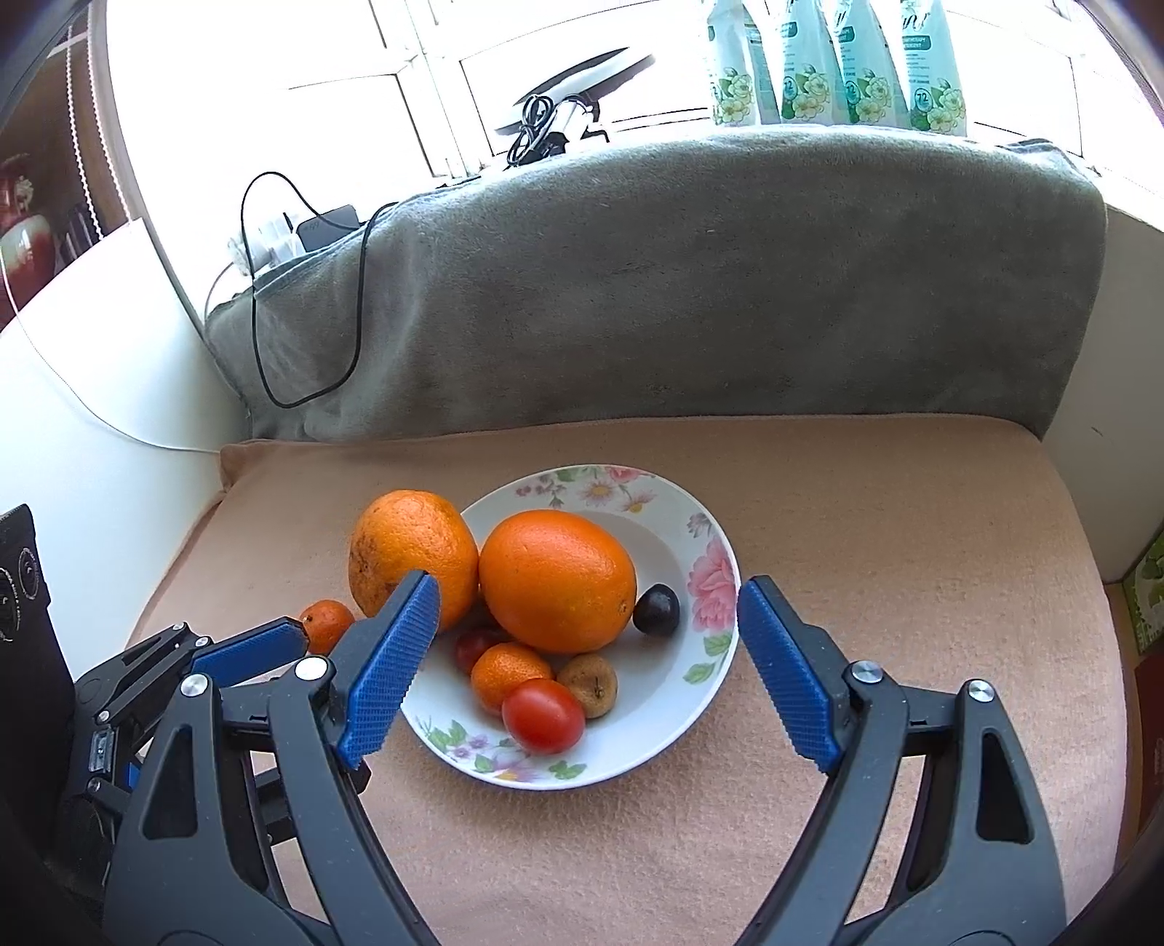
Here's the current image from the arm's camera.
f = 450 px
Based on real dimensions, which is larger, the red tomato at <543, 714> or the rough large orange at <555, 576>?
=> The rough large orange
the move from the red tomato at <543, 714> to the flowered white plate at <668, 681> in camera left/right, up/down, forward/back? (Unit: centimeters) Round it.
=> Right 5 centimeters, then up 0 centimeters, then forward 2 centimeters
